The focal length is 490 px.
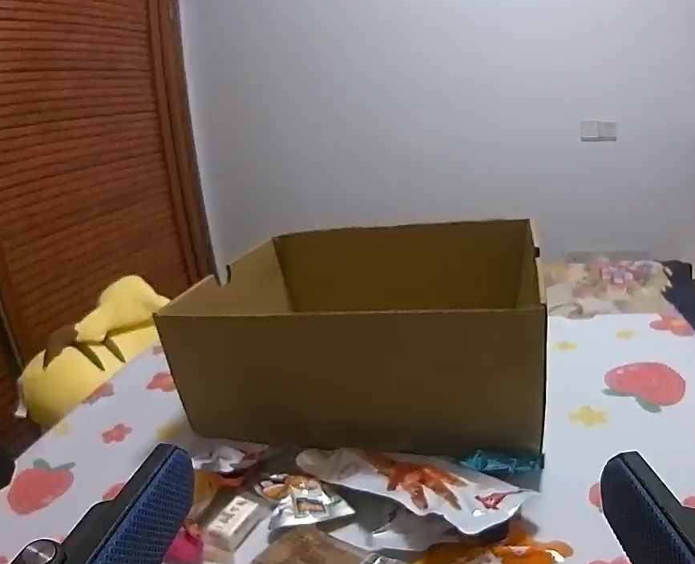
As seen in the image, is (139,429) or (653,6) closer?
(139,429)

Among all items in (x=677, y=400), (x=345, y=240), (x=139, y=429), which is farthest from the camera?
(x=345, y=240)

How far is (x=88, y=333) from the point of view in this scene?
2.604 feet

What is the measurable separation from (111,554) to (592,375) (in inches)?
17.11

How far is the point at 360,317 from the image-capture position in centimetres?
31.8

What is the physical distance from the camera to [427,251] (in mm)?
534

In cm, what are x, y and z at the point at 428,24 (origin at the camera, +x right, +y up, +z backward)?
(33.3, 115.2, -196.4)

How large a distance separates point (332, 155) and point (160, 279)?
46.59 inches

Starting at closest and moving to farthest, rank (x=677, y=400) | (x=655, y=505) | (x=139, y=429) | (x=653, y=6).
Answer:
(x=655, y=505) → (x=677, y=400) → (x=139, y=429) → (x=653, y=6)

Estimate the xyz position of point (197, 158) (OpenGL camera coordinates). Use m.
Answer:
(-0.792, 0.649, -2.453)

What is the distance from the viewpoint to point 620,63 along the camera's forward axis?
1779 mm

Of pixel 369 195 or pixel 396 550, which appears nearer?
pixel 396 550

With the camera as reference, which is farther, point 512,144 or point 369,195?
point 369,195

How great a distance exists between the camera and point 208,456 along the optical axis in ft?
1.278

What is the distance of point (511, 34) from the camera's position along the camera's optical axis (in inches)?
74.10

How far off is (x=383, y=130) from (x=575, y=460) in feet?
6.671

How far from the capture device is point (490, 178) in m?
2.122

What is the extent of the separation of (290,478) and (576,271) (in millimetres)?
1329

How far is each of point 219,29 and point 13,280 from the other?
1849mm

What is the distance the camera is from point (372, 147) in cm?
221.5

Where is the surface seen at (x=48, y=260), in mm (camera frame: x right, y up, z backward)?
(-670, 55, -958)

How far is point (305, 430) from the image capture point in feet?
1.243

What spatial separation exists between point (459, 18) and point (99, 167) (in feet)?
5.307
